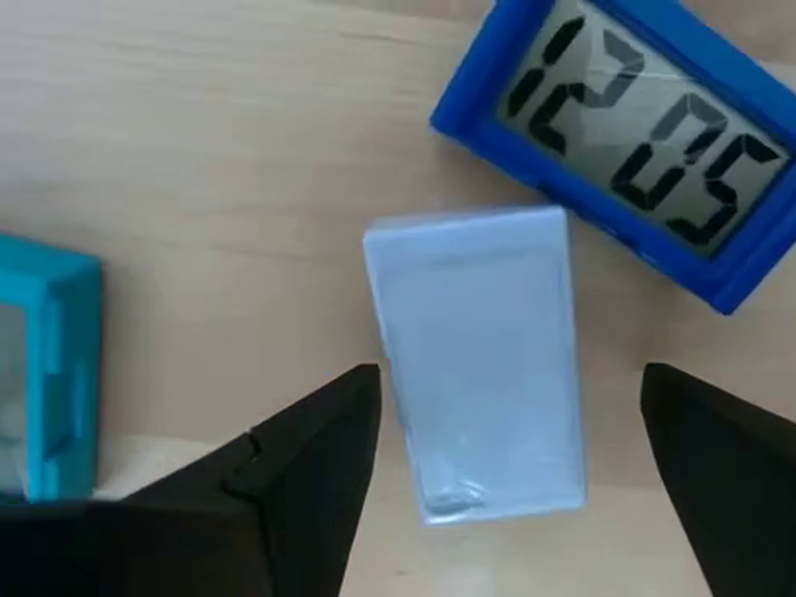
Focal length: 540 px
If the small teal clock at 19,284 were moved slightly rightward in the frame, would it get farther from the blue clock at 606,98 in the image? no
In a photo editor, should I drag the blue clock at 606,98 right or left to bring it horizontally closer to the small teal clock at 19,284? left
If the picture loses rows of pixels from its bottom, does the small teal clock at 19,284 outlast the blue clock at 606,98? no
